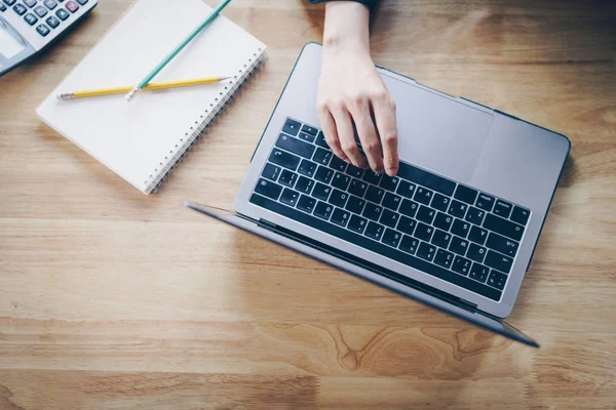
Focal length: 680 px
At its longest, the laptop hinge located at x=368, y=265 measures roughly 247 mm.
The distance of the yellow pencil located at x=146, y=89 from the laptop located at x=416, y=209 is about 315 mm.
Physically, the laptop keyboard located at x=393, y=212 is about 267 mm in length.
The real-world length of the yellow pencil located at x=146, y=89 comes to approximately 186 mm.
